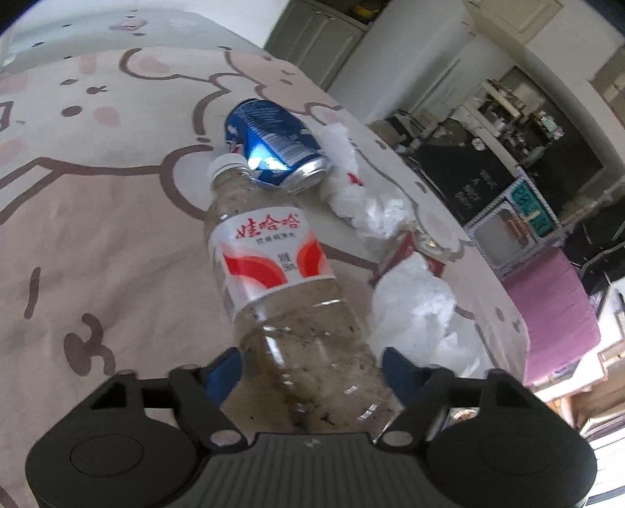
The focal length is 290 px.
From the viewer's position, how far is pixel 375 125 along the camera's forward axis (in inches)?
75.54

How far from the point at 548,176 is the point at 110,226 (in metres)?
2.299

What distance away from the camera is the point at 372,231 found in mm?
241

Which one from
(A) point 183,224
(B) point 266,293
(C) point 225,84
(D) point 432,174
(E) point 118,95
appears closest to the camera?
(B) point 266,293

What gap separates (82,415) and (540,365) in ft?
7.104

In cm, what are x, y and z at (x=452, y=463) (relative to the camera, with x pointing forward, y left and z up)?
(5.2, -3.2, -4.1)

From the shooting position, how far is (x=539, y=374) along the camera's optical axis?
1.464m

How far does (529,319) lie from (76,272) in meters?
1.972

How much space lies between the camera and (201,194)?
21.5cm

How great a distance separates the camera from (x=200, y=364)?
15.4cm

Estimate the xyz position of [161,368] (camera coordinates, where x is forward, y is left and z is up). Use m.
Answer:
(0.141, 0.083, -0.045)

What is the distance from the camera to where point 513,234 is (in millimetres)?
1487

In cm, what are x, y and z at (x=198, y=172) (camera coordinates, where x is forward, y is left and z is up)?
(22.4, 9.7, 9.8)

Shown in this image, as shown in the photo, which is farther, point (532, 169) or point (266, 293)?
point (532, 169)

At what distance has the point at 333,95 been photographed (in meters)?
1.892

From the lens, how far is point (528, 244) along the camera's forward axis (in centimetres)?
143.8

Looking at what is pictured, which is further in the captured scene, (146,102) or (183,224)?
(146,102)

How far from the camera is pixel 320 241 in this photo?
0.250 m

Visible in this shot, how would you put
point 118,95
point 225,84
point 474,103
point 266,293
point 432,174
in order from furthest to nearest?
point 432,174 → point 474,103 → point 225,84 → point 118,95 → point 266,293

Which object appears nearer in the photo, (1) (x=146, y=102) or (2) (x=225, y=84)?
(1) (x=146, y=102)

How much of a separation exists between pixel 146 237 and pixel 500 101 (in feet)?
6.755

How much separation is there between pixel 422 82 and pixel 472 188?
91.3cm
